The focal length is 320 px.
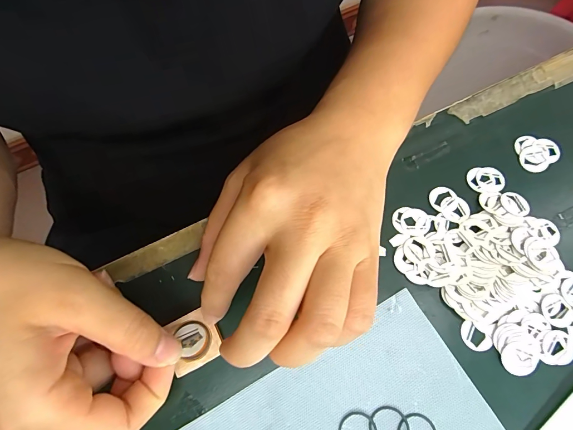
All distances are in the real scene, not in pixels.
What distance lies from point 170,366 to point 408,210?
0.165 metres

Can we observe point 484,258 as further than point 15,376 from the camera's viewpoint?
Yes

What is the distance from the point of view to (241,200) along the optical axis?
0.138 m

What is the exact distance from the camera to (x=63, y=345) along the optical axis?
0.464 feet

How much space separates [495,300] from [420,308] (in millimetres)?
42

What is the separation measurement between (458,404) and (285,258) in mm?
134

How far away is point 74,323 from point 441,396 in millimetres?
185

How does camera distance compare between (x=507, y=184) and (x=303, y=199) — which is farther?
(x=507, y=184)

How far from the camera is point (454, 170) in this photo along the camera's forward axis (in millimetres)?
214

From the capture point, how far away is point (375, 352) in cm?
18.3

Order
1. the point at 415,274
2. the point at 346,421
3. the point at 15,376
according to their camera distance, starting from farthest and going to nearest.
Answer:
the point at 415,274 → the point at 346,421 → the point at 15,376

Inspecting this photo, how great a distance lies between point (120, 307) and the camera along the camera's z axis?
15.0 centimetres

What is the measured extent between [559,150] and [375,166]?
5.55 inches

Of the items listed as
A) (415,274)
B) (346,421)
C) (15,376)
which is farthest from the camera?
(415,274)

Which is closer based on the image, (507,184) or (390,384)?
(390,384)

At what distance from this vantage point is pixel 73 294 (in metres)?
0.140

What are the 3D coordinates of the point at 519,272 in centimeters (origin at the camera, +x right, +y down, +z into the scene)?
(13.6, 3.3, 18.4)

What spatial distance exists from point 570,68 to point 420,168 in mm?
146

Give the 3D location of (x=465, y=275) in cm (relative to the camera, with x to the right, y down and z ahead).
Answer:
(10.5, 3.6, 18.5)

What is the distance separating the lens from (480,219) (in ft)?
0.653

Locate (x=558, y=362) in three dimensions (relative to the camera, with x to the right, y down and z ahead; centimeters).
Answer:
(15.1, 8.2, 17.4)

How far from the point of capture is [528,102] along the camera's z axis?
226 mm

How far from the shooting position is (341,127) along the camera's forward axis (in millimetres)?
168
